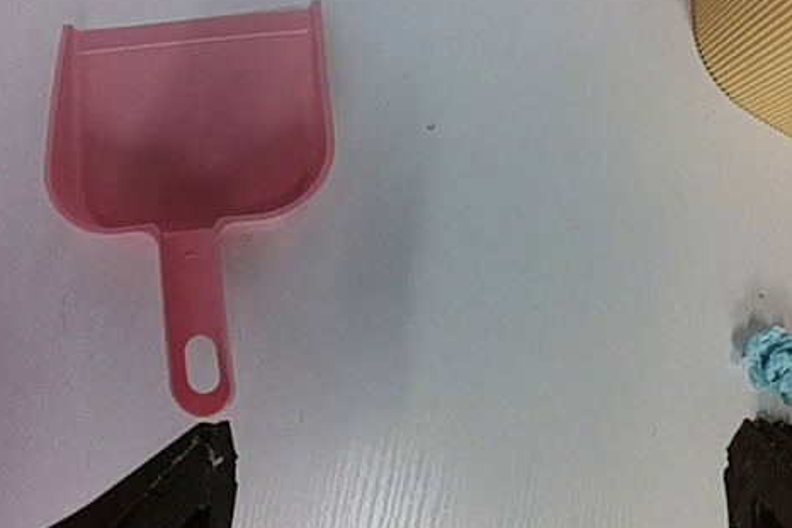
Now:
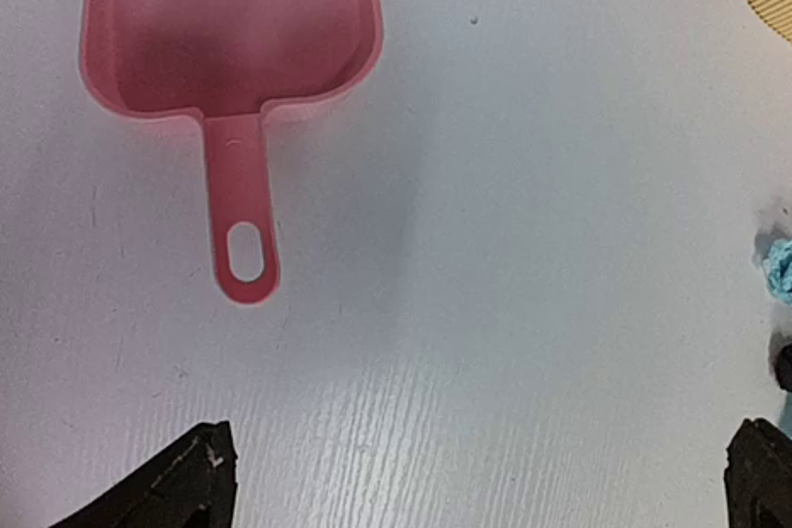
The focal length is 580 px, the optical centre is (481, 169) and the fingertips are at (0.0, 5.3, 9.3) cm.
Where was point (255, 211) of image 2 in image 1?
[211, 325]
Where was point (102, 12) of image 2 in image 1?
[67, 125]
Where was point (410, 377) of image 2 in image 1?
[372, 481]
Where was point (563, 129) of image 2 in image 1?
[523, 233]
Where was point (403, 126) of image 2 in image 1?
[359, 237]
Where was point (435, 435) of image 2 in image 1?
out of view
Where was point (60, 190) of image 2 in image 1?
[28, 303]
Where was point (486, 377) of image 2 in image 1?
[450, 481]
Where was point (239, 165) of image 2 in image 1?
[195, 279]
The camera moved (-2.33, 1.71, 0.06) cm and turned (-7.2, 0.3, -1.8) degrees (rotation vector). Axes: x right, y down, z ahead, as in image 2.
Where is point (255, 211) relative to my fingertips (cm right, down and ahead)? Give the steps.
Same point in image 1: (211, 325)
Lens distortion: too large to triangulate
Depth by eye ~ 21.5 cm
Right of the camera ~ -8.8 cm
Down from the camera ~ 1.7 cm
From the fingertips = (right, down, depth) - fingertips = (-8.8, 1.7, 21.5) - (0.0, 5.3, 9.3) = (-8.8, -3.6, 12.2) cm
Would closing now pinch that exact spot? no
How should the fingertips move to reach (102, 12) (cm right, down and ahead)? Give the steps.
Same point in image 1: (67, 125)
Lens distortion: too large to triangulate
Depth by eye ~ 22.9 cm
Right of the camera ~ -18.1 cm
Down from the camera ~ -7.5 cm
From the fingertips = (right, down, depth) - fingertips = (-18.1, -7.5, 22.9) - (0.0, 5.3, 9.3) = (-18.1, -12.8, 13.6) cm
Would closing now pinch that exact spot? no
